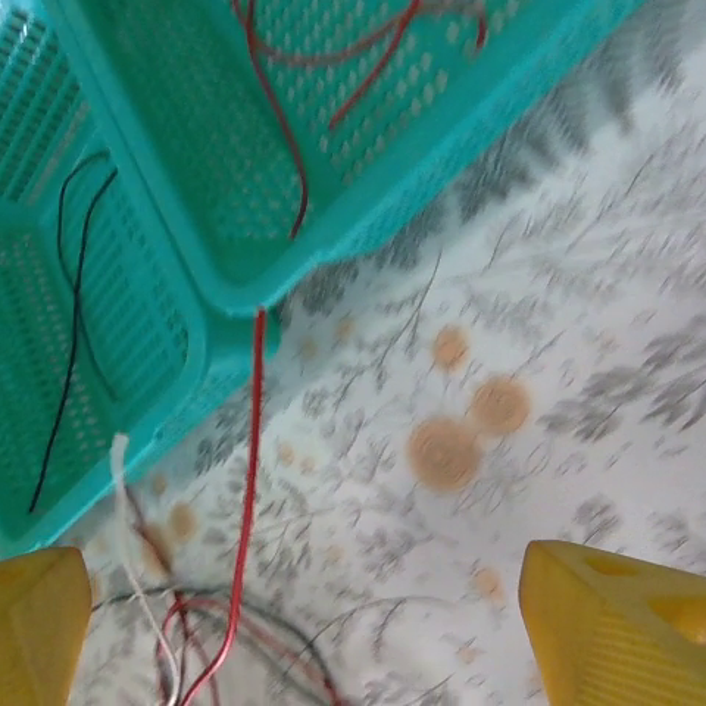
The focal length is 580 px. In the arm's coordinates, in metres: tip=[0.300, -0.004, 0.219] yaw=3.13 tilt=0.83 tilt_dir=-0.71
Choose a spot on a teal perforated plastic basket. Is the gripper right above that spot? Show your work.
Teal perforated plastic basket: pixel (187, 121)
Going straight down, the gripper lands at: (603, 447)
Offset right in the picture ~ -0.182 m
Offset up in the picture ~ 0.176 m
Picture right, in the arm's axes = (cos(yaw), sin(yaw)) = (cos(3.13), sin(3.13)) = (-1.000, 0.012)
Picture up, in the arm's axes = (-sin(yaw), cos(yaw)) = (-0.012, -1.000)
Move = offset right * picture right + offset up * picture up = -0.182 * (-1.000, 0.012) + 0.176 * (-0.012, -1.000) = (0.180, -0.178) m
Goal = tip + move = (0.300, -0.004) + (0.180, -0.178) = (0.480, -0.182) m
Distance to move = sqrt(0.180**2 + (-0.178)**2) = 0.253 m
Lined up (within 0.02 m)? 0.253 >= 0.02, so no
